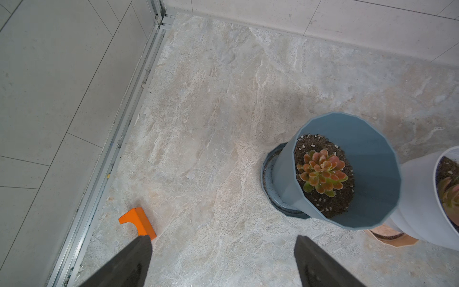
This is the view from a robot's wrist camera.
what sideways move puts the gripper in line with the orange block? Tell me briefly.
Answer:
5.7 inches left, roughly.
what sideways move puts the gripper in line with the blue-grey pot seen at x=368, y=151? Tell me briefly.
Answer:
8.3 inches right, roughly.
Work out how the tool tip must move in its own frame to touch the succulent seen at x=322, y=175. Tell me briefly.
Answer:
It's 5.6 inches right, 1.7 inches down and 4.9 inches forward.
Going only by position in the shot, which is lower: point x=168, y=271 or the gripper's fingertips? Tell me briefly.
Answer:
Point x=168, y=271 is lower in the shot.
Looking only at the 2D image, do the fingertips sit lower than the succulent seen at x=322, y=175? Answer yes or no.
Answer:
Yes.
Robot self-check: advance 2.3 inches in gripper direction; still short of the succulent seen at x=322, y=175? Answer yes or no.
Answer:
yes
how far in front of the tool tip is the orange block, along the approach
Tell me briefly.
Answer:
That'd be 5.0 inches.
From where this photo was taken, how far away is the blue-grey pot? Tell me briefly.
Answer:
Roughly 9.1 inches from the viewpoint.
